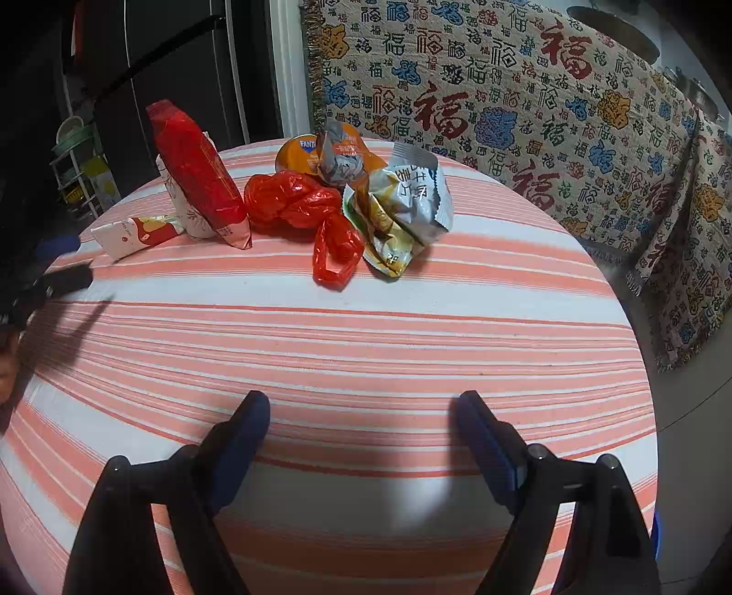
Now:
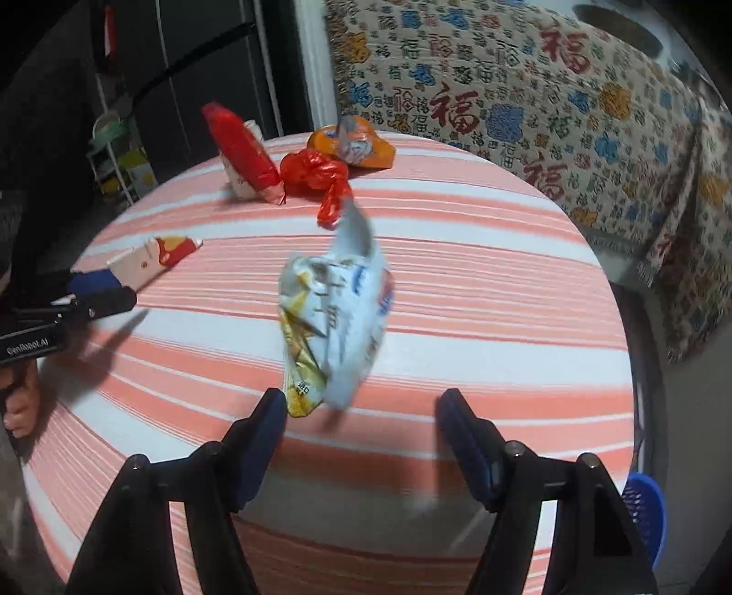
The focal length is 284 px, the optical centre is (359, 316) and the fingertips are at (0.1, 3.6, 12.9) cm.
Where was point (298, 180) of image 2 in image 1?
[274, 215]
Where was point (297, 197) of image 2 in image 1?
[271, 237]
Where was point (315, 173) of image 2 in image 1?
[299, 207]
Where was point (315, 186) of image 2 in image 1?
[299, 225]
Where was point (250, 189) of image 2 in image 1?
[205, 227]
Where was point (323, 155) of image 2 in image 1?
[306, 180]
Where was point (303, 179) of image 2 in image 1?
[281, 214]
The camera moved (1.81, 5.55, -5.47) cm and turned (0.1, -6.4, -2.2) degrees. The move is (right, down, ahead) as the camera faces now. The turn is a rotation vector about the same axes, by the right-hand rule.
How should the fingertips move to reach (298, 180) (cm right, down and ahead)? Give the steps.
Same point in image 1: (274, 215)
Lens distortion: too large to triangulate
Estimated depth ~ 23.1 cm
Right of the camera ~ -5.5 cm
Down from the camera ~ -12.4 cm
Offset = (right, down, depth) - fingertips = (-5.5, -12.4, 23.1) - (0.1, 3.6, 12.9) = (-5.6, -16.0, 10.2) cm
Would the fingertips close on that exact spot? no
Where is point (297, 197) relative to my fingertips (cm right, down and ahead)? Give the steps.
Same point in image 1: (271, 237)
Lens distortion: too large to triangulate
Estimated depth ~ 25.6 cm
Right of the camera ~ -6.1 cm
Down from the camera ~ -11.8 cm
Offset = (right, down, depth) - fingertips = (-6.1, -11.8, 25.6) - (0.1, 3.6, 12.9) = (-6.2, -15.4, 12.7) cm
Would the fingertips close on that exact spot? no
